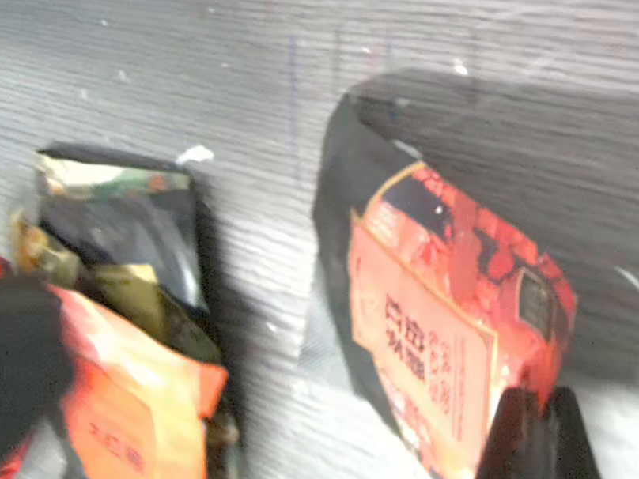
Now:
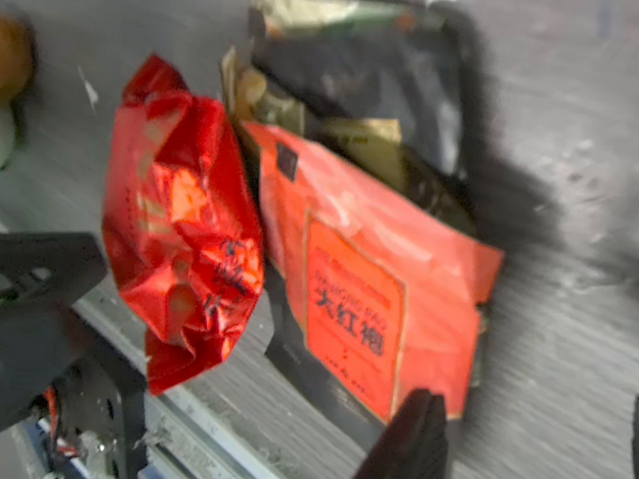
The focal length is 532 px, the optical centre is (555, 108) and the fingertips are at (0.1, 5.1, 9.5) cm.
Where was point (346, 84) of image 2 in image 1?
[111, 235]
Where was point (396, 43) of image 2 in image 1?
[144, 203]
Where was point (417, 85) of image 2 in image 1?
[162, 236]
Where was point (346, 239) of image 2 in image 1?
[106, 373]
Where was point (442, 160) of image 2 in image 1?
[187, 295]
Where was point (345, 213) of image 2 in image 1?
[102, 350]
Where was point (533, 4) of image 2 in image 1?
[249, 166]
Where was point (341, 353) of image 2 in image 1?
[113, 477]
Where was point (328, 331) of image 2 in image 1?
[101, 458]
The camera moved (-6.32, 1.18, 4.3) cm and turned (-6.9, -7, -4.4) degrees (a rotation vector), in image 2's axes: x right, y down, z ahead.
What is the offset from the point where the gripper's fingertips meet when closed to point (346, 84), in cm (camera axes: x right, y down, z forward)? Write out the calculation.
Match in image 1: (111, 235)
Lens distortion: small
Corrected for the turn = (111, 235) rotated by (6.9, 7, 4.4) degrees = (212, 133)
Disparity in x = 212 - 346 = -134 px
Pixels from centre = 212 - 555 = -343 px
Depth = (focal length * move right - pixels from centre * move ahead) / disparity = (532 * (-6.32) - (-343) * 4.3) / (-134) = (-3362.24 - (-1474.9)) / (-134) = -1887.34 / (-134) = 14.1 cm
Right of the camera = (x - centre x) * depth / focal length = (346 - 555) * 14.1 / 532 = -5.5 cm
Down from the camera = (y - centre y) * depth / focal length = (84 - 108) * 14.1 / 532 = -0.6 cm
Offset = (right, down, depth) - fingertips = (-5.5, -0.6, 14.1) - (0.1, 5.1, 9.5) = (-5.6, -5.7, 4.6) cm
Between the fingers? no
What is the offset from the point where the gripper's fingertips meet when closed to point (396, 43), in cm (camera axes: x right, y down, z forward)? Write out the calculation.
Match in image 1: (144, 203)
Lens distortion: small
Corrected for the turn = (144, 203) rotated by (6.9, 7, 4.4) degrees = (240, 107)
Disparity in x = 240 - 396 = -156 px
Pixels from centre = 240 - 555 = -315 px
Depth = (focal length * move right - pixels from centre * move ahead) / disparity = (532 * (-6.32) - (-315) * 4.3) / (-156) = (-3362.24 - (-1354.5)) / (-156) = -2007.74 / (-156) = 12.9 cm
Right of the camera = (x - centre x) * depth / focal length = (396 - 555) * 12.9 / 532 = -3.9 cm
Down from the camera = (y - centre y) * depth / focal length = (43 - 108) * 12.9 / 532 = -1.6 cm
Offset = (right, down, depth) - fingertips = (-3.9, -1.6, 12.9) - (0.1, 5.1, 9.5) = (-4.0, -6.7, 3.4) cm
Between the fingers? no
